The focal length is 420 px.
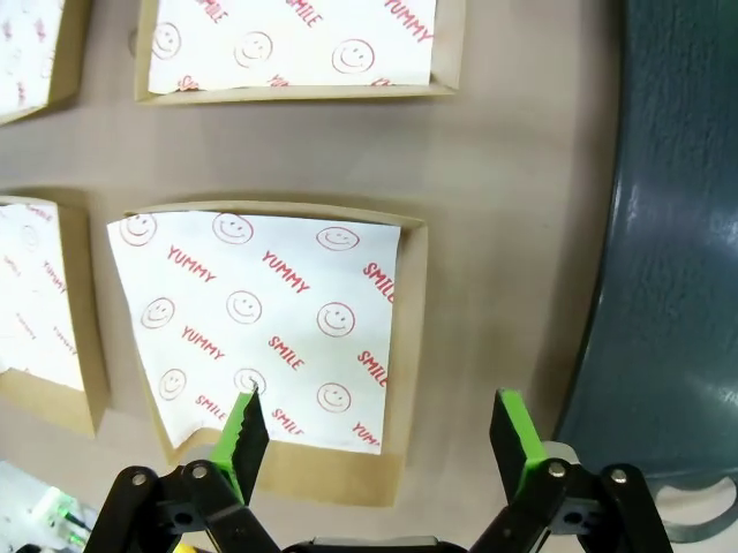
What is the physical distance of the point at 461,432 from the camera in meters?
0.208

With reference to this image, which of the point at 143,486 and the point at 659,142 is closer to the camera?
the point at 143,486

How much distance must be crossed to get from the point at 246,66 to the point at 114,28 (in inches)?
3.58

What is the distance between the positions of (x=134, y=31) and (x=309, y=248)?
0.150m

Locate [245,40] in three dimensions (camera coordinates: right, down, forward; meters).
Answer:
(-0.056, -0.109, 0.159)

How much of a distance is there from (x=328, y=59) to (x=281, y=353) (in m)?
0.140

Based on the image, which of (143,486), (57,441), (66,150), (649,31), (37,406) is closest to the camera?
(143,486)

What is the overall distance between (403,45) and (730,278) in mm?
199

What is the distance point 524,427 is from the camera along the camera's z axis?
0.381 ft

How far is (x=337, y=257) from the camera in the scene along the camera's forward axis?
0.601 feet

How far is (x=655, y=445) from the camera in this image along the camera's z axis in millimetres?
193

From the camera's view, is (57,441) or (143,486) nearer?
(143,486)

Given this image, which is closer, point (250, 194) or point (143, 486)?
point (143, 486)

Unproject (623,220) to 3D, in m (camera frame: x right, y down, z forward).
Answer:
(0.112, -0.029, 0.161)

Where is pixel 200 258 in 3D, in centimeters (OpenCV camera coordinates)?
(-7.7, -1.2, 17.9)

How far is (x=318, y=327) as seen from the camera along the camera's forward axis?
19.9 centimetres

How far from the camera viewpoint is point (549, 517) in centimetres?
8.4

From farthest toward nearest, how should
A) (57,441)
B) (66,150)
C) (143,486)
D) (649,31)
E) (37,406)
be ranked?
(57,441) → (37,406) → (66,150) → (649,31) → (143,486)

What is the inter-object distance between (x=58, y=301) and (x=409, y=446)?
0.233 meters

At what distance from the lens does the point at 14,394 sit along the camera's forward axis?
0.223 metres

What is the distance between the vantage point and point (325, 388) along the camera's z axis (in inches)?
8.20

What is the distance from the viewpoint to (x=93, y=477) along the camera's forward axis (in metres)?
0.264

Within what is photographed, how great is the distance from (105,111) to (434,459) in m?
0.259
